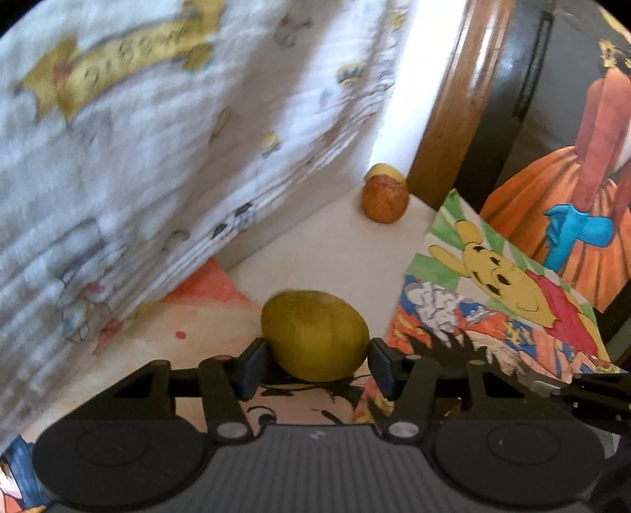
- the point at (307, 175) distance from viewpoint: 22.3cm
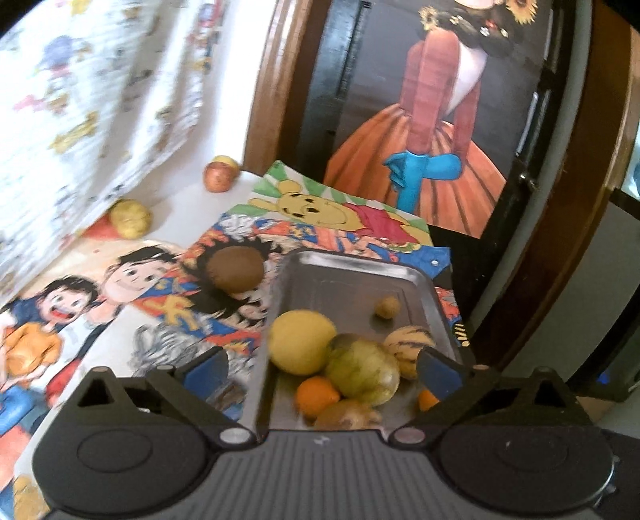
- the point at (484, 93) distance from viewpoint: 68.3cm
